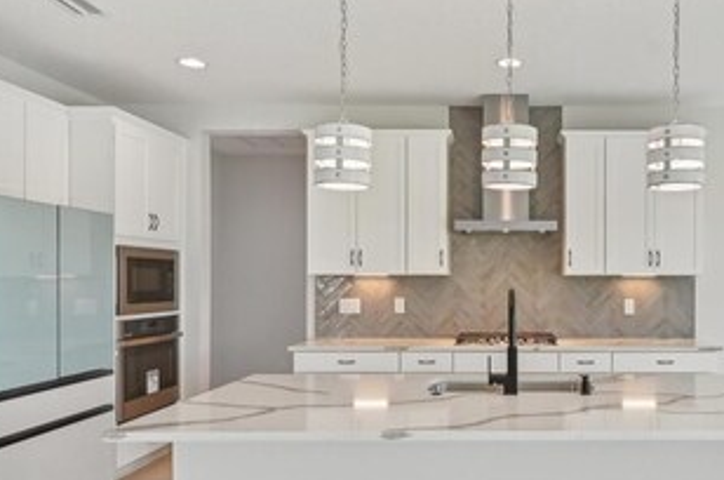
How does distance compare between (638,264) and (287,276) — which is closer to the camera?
(638,264)

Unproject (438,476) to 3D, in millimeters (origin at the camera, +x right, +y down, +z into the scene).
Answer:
(269, 821, 2444)

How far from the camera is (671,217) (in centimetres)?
477

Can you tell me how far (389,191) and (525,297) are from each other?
1.28m

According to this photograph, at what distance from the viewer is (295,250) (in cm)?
698

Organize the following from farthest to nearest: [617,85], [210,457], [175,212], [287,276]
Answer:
[287,276] → [175,212] → [617,85] → [210,457]

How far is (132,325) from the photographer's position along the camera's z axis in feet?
16.2

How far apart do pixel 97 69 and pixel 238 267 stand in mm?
2570

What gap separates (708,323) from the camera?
5012mm

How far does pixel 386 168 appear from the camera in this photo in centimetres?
516

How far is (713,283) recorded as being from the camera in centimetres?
503

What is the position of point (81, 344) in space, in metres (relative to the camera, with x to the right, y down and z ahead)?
(-1.40, 0.55, 4.05)

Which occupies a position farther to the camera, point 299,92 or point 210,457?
point 299,92

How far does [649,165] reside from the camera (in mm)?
2631

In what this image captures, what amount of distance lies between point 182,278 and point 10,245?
2.02 metres

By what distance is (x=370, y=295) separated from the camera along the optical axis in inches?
215

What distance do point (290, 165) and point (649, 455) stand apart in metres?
5.19

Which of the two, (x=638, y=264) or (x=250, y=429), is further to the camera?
(x=638, y=264)

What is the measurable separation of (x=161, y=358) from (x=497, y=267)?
241 cm

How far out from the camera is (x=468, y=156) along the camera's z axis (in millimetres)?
5347

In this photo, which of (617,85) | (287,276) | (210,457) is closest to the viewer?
(210,457)

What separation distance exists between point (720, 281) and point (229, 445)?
4.02 metres

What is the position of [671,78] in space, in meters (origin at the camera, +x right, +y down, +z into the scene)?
(2.01, -1.06, 4.44)
